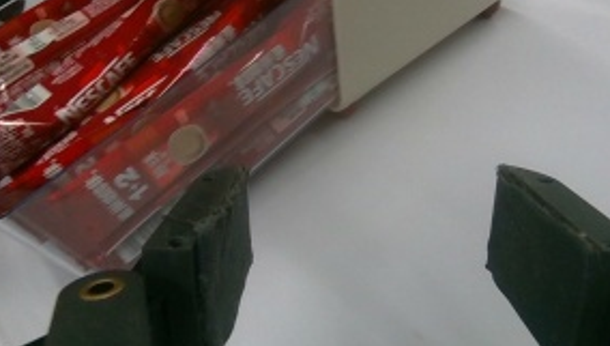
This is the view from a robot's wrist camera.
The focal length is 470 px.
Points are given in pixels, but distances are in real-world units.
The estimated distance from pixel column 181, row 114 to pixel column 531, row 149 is 151 mm.
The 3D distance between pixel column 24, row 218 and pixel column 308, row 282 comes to 94 mm.
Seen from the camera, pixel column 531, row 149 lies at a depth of 205 mm.
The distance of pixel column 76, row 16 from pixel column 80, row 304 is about 182 mm.
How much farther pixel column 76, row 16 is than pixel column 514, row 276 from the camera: 119 mm.
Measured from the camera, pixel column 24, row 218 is 137 mm away.
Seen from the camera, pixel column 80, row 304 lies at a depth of 64 mm.
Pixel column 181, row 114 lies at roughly 157 mm from the camera.
